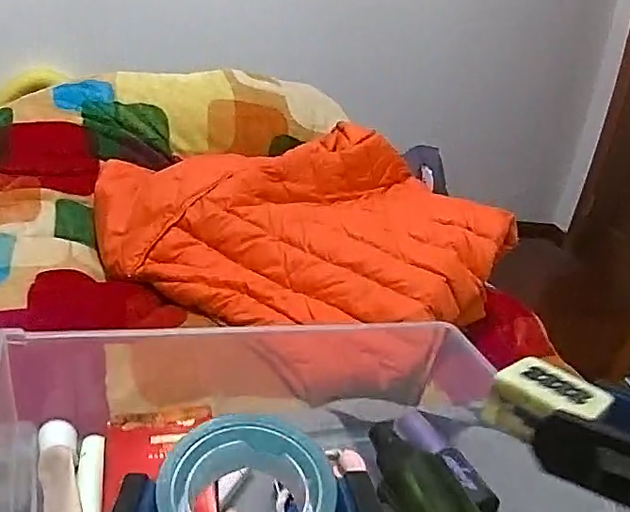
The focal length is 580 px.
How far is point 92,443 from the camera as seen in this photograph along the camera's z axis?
264 mm

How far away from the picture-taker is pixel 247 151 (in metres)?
0.931

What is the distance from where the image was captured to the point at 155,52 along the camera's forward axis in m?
1.620

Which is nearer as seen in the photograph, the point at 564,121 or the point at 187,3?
the point at 187,3

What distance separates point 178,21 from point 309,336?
60.84 inches

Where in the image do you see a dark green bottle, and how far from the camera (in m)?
[427,488], 0.258 m

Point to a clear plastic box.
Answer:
(59, 348)

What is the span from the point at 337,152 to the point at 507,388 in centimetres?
60.3

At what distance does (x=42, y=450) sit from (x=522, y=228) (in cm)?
253.8

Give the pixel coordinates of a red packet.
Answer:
(146, 450)

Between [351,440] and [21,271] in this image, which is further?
[21,271]

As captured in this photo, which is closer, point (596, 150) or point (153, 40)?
point (153, 40)

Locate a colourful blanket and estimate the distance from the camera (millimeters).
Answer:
[4, 262], 585 millimeters

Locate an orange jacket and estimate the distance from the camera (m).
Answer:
[304, 233], 0.626 m

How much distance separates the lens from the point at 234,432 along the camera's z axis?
0.409 ft

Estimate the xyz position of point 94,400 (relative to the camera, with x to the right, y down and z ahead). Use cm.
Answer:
(-11.3, 7.3, 27.5)

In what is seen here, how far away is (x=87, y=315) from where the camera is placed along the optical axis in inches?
19.95

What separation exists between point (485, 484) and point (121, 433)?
192 millimetres

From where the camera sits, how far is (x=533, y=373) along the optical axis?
0.166 metres

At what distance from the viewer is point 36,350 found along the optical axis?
10.00 inches

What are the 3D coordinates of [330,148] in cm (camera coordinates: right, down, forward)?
(2.3, -15.5, 82.1)

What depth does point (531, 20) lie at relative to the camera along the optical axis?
6.594 feet
